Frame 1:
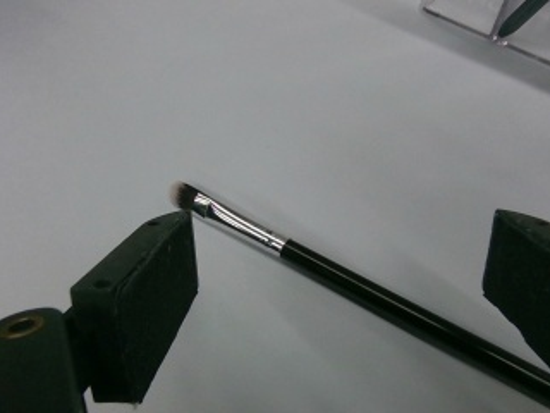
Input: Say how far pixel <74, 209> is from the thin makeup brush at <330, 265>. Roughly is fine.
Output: 10 cm
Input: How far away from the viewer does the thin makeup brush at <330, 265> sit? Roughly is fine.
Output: 12 cm
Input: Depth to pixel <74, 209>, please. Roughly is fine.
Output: 16 cm
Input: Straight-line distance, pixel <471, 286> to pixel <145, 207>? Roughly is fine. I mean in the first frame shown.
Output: 12 cm
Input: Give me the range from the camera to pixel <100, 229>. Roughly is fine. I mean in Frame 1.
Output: 15 cm
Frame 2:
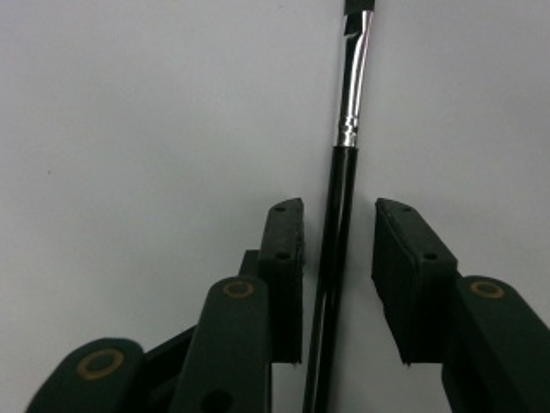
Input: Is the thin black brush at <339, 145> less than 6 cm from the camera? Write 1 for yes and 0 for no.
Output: 0
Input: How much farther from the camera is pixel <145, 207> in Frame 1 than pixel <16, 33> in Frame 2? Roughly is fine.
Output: 3 cm
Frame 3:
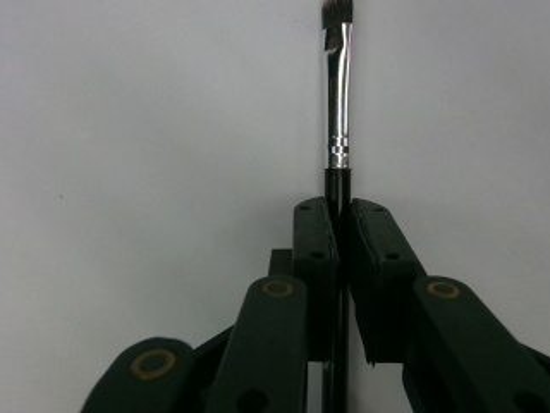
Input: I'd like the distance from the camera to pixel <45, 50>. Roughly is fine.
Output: 11 cm
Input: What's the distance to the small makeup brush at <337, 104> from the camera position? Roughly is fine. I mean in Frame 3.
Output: 11 cm
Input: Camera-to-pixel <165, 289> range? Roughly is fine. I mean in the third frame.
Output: 11 cm
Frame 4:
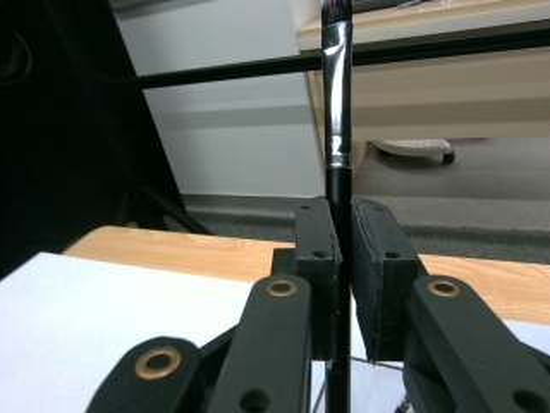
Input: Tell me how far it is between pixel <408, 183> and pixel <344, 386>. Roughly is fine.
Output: 172 cm
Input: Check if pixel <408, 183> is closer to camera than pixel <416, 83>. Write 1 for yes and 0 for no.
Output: 0
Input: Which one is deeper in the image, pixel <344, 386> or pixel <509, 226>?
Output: pixel <509, 226>
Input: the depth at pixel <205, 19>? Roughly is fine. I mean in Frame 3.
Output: 11 cm
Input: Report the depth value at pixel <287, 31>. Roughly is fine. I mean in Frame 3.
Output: 11 cm
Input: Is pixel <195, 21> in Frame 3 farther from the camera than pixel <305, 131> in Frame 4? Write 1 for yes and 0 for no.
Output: 0
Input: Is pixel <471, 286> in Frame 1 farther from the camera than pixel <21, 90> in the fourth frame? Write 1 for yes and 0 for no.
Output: 0
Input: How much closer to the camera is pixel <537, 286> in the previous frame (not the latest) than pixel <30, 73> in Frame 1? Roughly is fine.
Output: 10 cm
